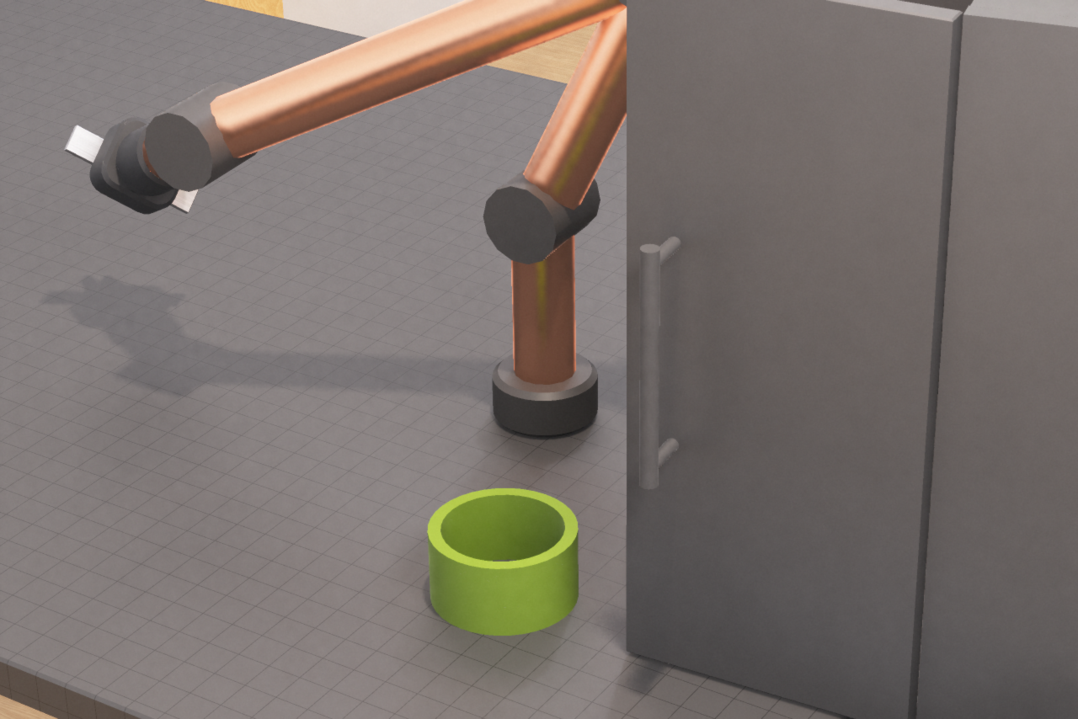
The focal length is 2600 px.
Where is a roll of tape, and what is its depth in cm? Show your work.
Location: (504, 584)
Edge pixels: (429, 561), (578, 561)
Size in pixels = 578 - 429 = 149 px
Actual size ~ 9.0 cm
Distance = focal length * actual size / size in pixels = 2600 * 9.0 / 149 = 157.0 cm
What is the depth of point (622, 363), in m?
1.861
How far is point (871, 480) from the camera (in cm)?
140.3
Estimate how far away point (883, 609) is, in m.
1.437
